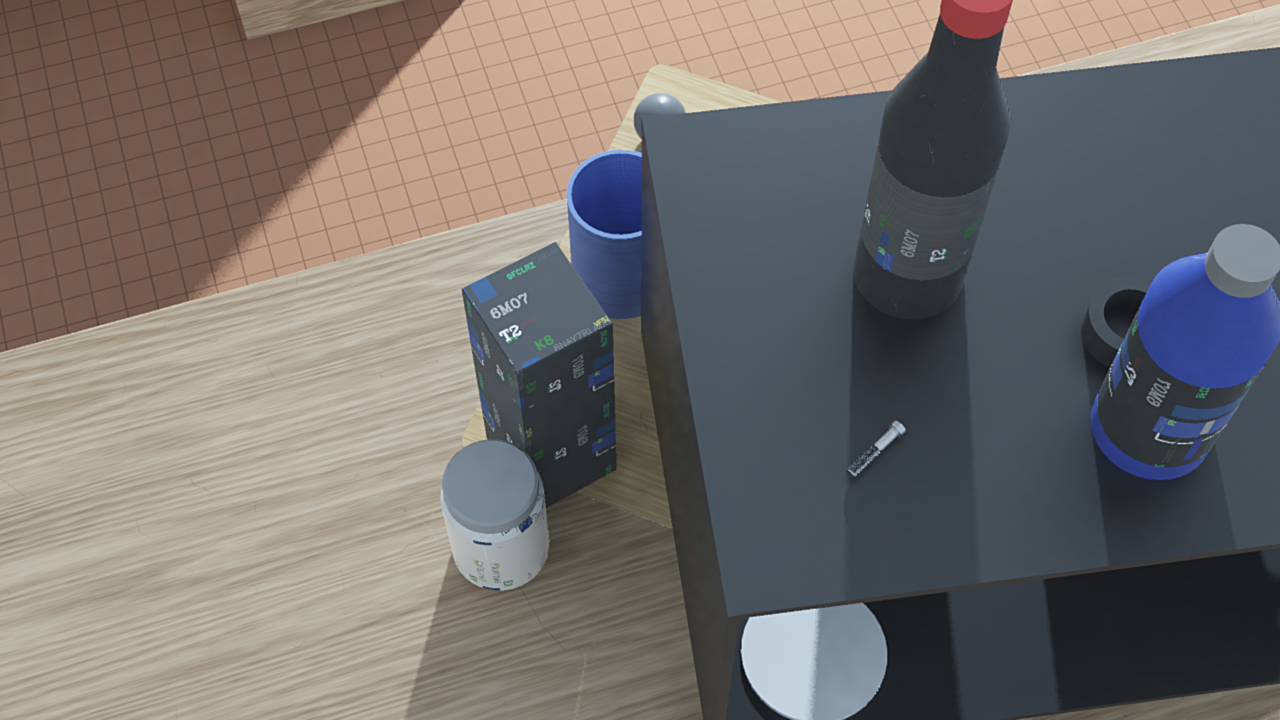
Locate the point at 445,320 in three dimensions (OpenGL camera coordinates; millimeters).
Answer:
(-136, 28, -1224)

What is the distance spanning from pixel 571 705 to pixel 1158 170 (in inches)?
18.70

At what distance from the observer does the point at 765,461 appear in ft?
2.942

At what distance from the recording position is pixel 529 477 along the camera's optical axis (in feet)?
3.448

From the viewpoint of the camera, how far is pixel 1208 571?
112.6cm

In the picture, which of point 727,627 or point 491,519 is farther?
point 491,519

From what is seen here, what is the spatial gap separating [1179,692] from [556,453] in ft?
1.359

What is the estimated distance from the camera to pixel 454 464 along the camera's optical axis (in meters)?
1.055

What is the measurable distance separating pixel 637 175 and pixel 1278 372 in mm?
449

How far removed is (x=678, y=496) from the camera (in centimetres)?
106.7

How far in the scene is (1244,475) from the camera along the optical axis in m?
0.893

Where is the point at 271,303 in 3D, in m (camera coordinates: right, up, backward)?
(-0.259, 0.040, -1.231)

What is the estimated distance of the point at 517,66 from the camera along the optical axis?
222.1 cm

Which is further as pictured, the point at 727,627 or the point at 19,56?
the point at 19,56

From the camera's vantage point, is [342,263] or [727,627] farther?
[342,263]

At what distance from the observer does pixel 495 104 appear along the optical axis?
2192mm

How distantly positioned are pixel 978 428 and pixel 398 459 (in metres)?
0.430
